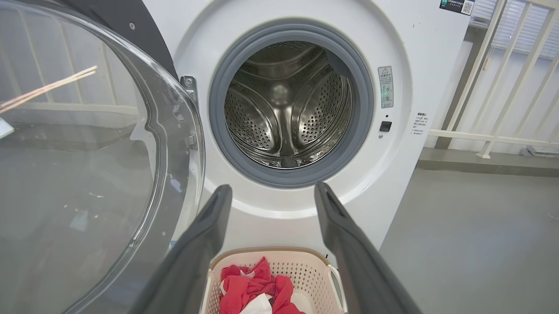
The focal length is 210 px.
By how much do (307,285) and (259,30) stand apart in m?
0.578

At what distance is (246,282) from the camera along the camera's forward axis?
442 mm

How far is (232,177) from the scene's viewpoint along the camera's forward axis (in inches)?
18.73

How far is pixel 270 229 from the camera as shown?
1.704ft

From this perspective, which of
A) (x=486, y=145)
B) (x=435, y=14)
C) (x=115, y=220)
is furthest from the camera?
(x=486, y=145)

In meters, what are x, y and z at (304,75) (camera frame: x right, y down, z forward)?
(0.087, -0.246, 0.693)

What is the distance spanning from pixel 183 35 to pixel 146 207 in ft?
0.875

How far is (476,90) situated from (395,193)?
1.320m

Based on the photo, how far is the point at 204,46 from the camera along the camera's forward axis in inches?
14.21

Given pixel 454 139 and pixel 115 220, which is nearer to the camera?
pixel 115 220

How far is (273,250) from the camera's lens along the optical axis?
0.520 m

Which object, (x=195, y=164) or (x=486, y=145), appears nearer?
(x=195, y=164)

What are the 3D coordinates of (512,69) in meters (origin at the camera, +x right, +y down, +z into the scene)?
(1.419, -0.493, 1.214)

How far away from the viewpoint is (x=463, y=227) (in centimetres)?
84.7

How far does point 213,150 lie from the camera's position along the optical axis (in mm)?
446

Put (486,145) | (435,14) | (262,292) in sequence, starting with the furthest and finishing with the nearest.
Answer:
1. (486,145)
2. (262,292)
3. (435,14)

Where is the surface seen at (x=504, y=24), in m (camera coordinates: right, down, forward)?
(1.256, -0.706, 1.103)

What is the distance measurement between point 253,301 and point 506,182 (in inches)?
64.32

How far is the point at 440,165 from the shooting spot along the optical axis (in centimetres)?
134.9

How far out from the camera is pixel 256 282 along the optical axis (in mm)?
474

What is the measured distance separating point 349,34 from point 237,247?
523 mm

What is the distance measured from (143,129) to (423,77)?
1.529 ft

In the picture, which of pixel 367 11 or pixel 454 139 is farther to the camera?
pixel 454 139
